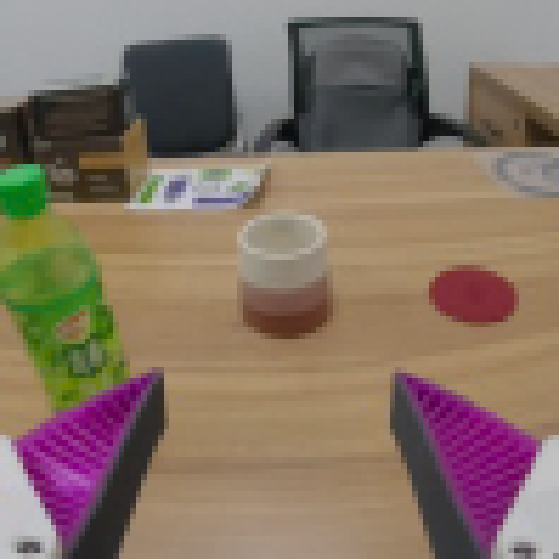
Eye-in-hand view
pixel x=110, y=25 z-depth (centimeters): 154.2
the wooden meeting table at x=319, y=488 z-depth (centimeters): 30.9
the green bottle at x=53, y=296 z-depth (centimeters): 27.5
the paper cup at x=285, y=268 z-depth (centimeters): 39.2
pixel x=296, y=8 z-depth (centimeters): 151.5
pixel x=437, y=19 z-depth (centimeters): 152.2
